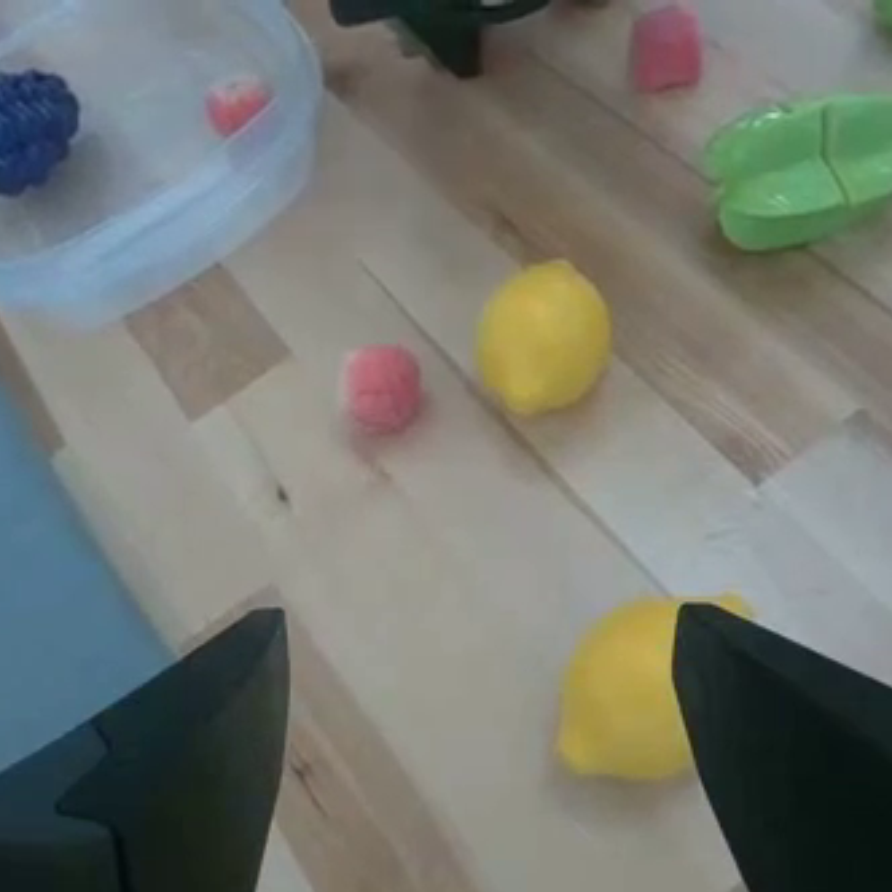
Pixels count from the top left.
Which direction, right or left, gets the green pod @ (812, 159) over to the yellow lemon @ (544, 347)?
left
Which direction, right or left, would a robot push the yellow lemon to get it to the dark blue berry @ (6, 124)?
left
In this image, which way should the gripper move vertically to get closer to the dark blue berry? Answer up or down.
up
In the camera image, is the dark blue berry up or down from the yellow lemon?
up
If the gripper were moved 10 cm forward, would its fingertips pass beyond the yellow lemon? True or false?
false
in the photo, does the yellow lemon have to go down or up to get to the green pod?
up
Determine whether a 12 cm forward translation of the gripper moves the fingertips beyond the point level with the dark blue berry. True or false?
false
